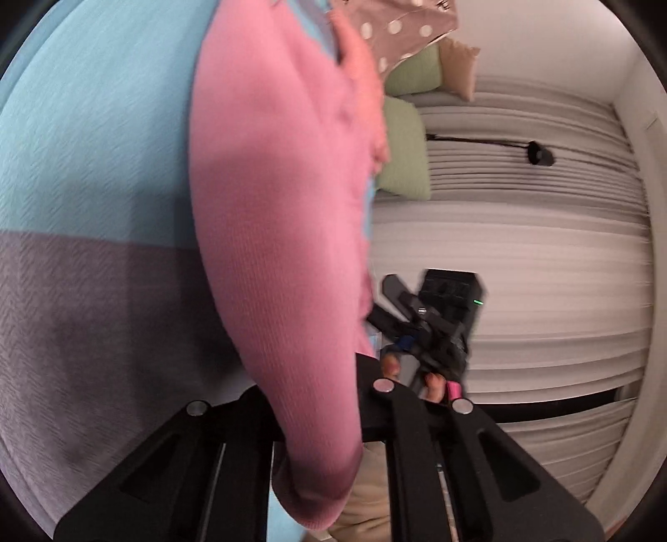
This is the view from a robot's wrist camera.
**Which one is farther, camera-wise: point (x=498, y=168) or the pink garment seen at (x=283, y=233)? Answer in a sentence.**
Point (x=498, y=168) is more distant.

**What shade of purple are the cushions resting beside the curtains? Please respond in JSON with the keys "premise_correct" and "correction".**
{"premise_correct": false, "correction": "The cushions beside the curtains are not purple; they are green, with a smaller tan one next to them."}

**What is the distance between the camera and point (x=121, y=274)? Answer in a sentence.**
Its depth is about 6.2 cm.

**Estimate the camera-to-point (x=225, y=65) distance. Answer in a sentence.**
It's about 6.9 cm away.

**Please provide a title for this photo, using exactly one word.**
Laundry

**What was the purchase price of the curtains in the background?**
The price of the curtains cannot be determined from this photo.

